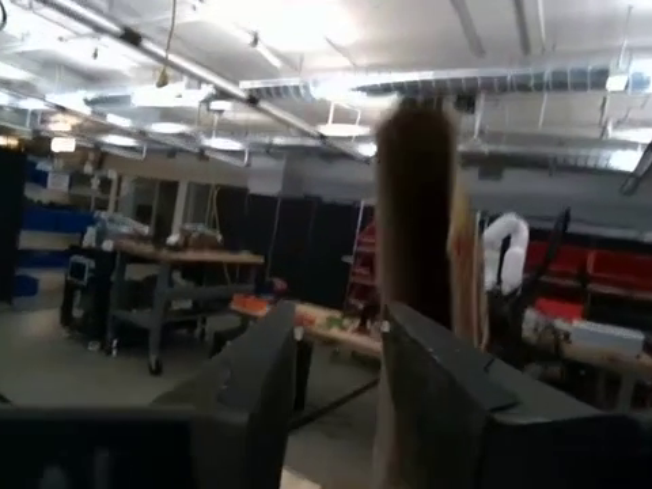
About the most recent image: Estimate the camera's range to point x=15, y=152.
Point x=15, y=152 sits 4.06 m from the camera.

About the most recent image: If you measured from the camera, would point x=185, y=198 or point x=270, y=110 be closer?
Of point x=185, y=198 and point x=270, y=110, the shallower in depth is point x=270, y=110.

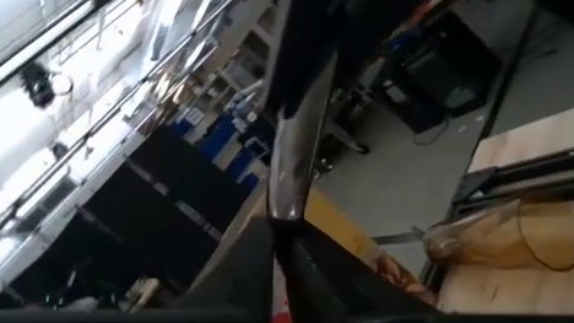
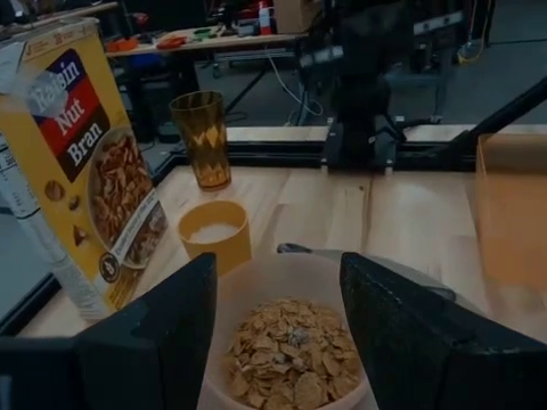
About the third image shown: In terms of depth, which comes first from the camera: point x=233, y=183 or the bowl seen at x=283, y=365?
Comparing point x=233, y=183 with the bowl seen at x=283, y=365, the nearer to the camera is the bowl seen at x=283, y=365.

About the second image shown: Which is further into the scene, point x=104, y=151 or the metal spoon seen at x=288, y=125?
Depth comparison of point x=104, y=151 and the metal spoon seen at x=288, y=125: the farther is point x=104, y=151.

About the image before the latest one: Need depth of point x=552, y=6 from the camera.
The range from the camera to point x=552, y=6 is 0.14 m.

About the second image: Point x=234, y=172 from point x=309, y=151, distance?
A string stretched from point x=234, y=172 to point x=309, y=151 would measure 5.03 m.

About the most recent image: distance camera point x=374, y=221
In camera coordinates, point x=374, y=221 has a depth of 0.54 m.

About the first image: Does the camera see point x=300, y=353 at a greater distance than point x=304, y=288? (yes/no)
no

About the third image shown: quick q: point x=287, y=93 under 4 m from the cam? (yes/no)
yes

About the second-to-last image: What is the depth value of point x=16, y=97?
Point x=16, y=97 is at a depth of 3.58 m.

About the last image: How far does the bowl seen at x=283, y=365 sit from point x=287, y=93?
Going straight from point x=287, y=93 to the bowl seen at x=283, y=365 covers 3.32 m.

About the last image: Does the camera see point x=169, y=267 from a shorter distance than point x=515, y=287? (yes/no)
no

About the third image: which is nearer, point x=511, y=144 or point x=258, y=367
Out of point x=511, y=144 and point x=258, y=367, closest to the camera is point x=258, y=367.

